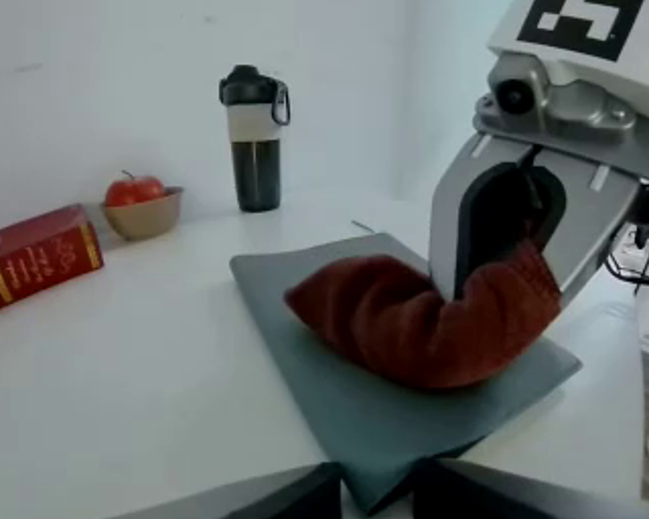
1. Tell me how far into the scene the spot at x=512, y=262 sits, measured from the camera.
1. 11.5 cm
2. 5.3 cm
1.
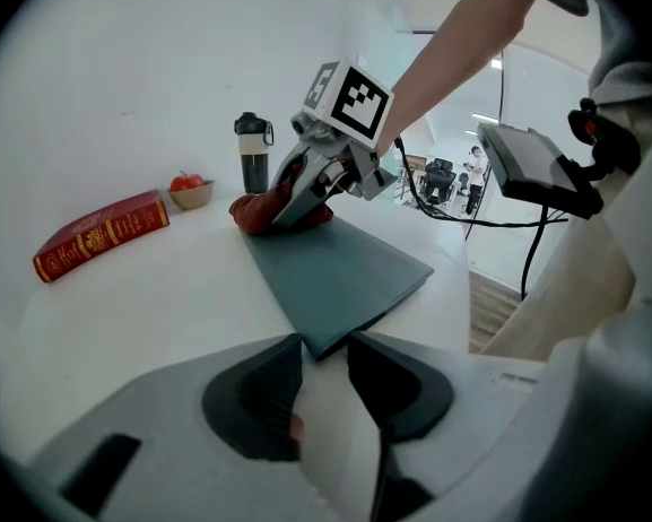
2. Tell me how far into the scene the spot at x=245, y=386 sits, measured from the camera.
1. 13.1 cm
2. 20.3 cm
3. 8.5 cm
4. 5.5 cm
4.
